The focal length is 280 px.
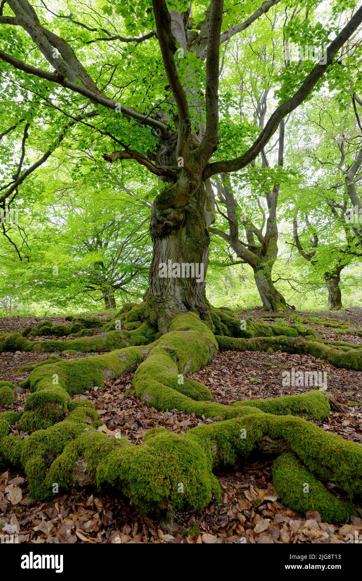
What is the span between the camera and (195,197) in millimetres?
8328

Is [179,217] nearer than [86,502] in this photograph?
No

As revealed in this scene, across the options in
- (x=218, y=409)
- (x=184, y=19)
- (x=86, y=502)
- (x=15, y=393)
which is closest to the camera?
(x=86, y=502)

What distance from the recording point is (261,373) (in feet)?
21.1

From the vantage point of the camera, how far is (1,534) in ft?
7.50

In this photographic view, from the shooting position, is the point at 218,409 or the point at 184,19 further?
the point at 184,19

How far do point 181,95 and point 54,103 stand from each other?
654cm

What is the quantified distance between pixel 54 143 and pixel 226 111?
583cm

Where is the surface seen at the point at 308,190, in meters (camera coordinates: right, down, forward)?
(6.64, -5.17, 14.48)

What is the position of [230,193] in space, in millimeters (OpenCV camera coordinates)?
(2295, -4502, 12984)

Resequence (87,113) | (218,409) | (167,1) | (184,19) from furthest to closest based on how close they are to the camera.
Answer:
(184,19)
(87,113)
(167,1)
(218,409)

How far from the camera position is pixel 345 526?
227 cm

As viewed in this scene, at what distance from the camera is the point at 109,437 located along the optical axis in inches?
114

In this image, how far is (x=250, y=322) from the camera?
31.3 feet

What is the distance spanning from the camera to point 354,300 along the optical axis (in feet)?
106

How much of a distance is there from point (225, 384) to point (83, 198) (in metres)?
11.3

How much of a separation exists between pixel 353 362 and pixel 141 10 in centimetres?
861

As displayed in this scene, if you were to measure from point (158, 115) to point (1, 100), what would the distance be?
15.4ft

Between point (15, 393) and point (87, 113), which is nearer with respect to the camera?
point (15, 393)

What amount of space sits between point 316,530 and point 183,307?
5786 millimetres

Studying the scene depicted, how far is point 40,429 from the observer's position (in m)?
3.22

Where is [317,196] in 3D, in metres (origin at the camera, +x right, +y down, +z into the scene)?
(7.31, -5.02, 14.88)

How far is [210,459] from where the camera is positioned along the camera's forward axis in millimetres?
2783
